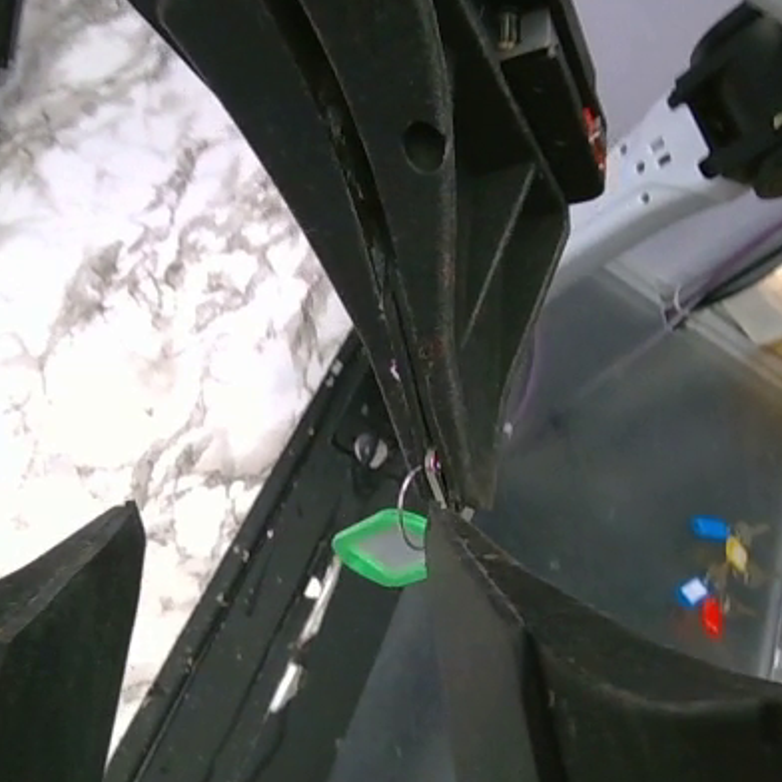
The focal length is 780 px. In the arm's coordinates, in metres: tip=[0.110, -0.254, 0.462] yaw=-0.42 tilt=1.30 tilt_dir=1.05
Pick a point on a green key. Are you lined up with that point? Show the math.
Green key: pixel (380, 547)
Going straight down, the gripper lands at: (78, 700)
Error right in the picture: about 0.040 m
Error up in the picture: about 0.010 m
Picture right, in the arm's axes = (cos(yaw), sin(yaw)) = (cos(-0.42), sin(-0.42)) = (0.913, -0.408)
Picture up, in the arm's axes = (-sin(yaw), cos(yaw)) = (0.408, 0.913)
Move = error right * picture right + error up * picture up = 0.040 * (0.913, -0.408) + 0.010 * (0.408, 0.913) = (0.041, -0.007) m
Goal = tip + move = (0.110, -0.254) + (0.041, -0.007) = (0.151, -0.261) m
Distance to move = sqrt(0.041^2 + (-0.007)^2) = 0.042 m
Lined up (within 0.02 m)? 0.042 >= 0.02, so no
